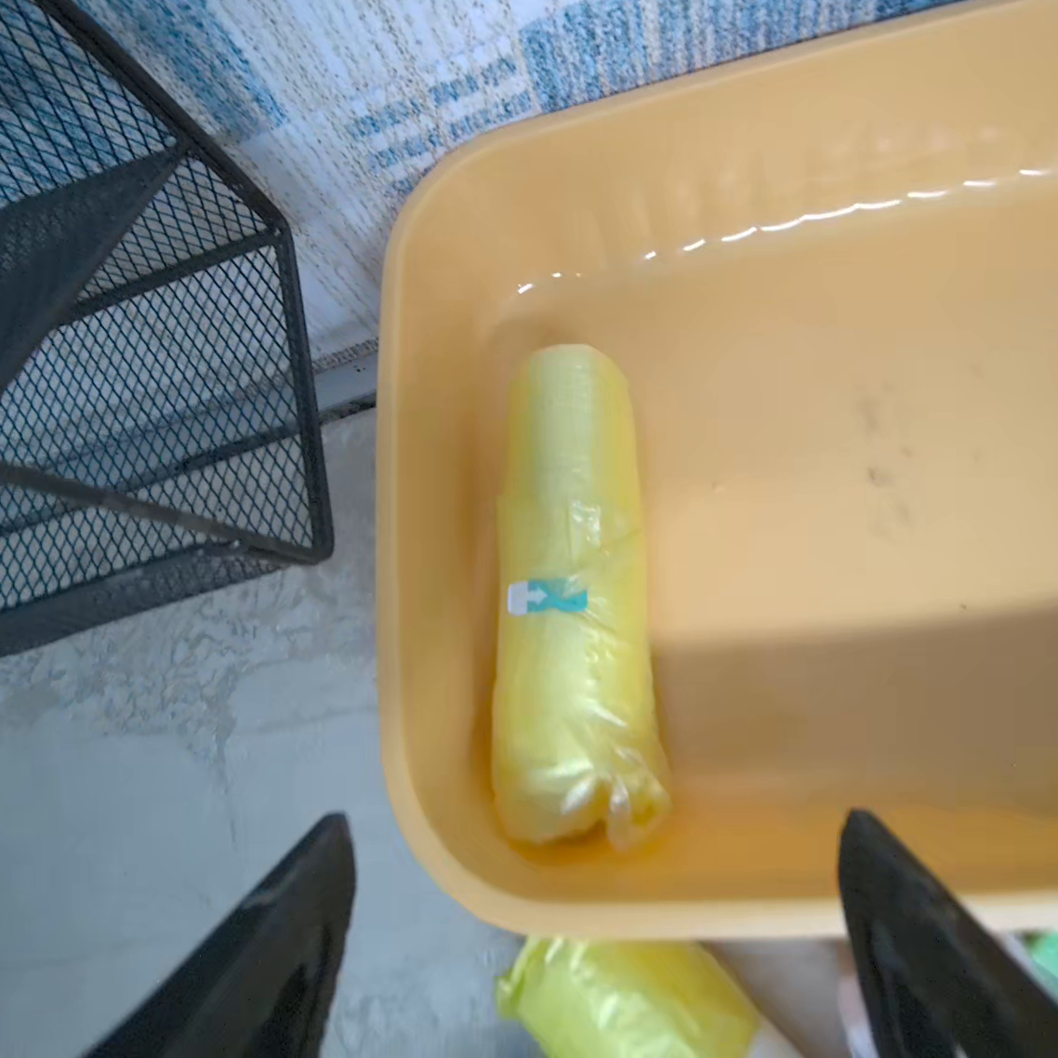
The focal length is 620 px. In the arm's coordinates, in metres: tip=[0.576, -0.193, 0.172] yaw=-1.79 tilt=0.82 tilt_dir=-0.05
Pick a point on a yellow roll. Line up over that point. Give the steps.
Yellow roll: pixel (575, 722)
Going straight down, the gripper lands at: (656, 781)
Offset right in the picture ~ -0.023 m
Offset up in the picture ~ 0.014 m
Picture right, in the arm's axes = (cos(yaw), sin(yaw)) = (cos(-1.79), sin(-1.79)) = (-0.217, -0.976)
Picture up, in the arm's axes = (-sin(yaw), cos(yaw)) = (0.976, -0.217)
Move = offset right * picture right + offset up * picture up = -0.023 * (-0.217, -0.976) + 0.014 * (0.976, -0.217) = (0.019, 0.019) m
New position = tip + move = (0.576, -0.193) + (0.019, 0.019) = (0.595, -0.174) m
Length of the move = sqrt(0.019**2 + 0.019**2) = 0.027 m
Lined up to begin with (within 0.02 m)? 0.027 >= 0.02, so no
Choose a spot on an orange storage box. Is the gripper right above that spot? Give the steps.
Orange storage box: pixel (1047, 284)
Going straight down, the gripper lands at: (656, 781)
Offset right in the picture ~ 0.153 m
Offset up in the picture ~ 0.162 m
Picture right, in the arm's axes = (cos(yaw), sin(yaw)) = (cos(-1.79), sin(-1.79)) = (-0.217, -0.976)
Picture up, in the arm's axes = (-sin(yaw), cos(yaw)) = (0.976, -0.217)
Move = offset right * picture right + offset up * picture up = 0.153 * (-0.217, -0.976) + 0.162 * (0.976, -0.217) = (0.125, -0.184) m
New position = tip + move = (0.576, -0.193) + (0.125, -0.184) = (0.701, -0.377) m
Length of the move = sqrt(0.125**2 + (-0.184)**2) = 0.222 m
Lined up (within 0.02 m)? 0.222 >= 0.02, so no
